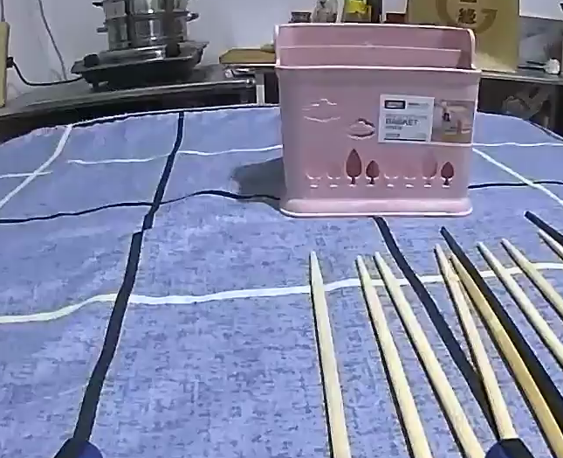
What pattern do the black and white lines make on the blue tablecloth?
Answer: Checked
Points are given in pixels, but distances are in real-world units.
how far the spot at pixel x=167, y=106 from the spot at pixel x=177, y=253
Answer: Going straight from the spot at pixel x=167, y=106 to the spot at pixel x=177, y=253 covers 1.140 metres.
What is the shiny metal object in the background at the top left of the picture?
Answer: It is a stacked metal pot that looks like a steamer.
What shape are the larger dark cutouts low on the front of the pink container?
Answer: Like little trees or leaves
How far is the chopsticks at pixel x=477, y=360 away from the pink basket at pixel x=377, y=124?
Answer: The distance of the chopsticks at pixel x=477, y=360 from the pink basket at pixel x=377, y=124 is about 0.199 metres.
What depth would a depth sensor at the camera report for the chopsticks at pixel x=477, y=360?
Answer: From the viewpoint of this photo, the chopsticks at pixel x=477, y=360 are 0.224 metres away.
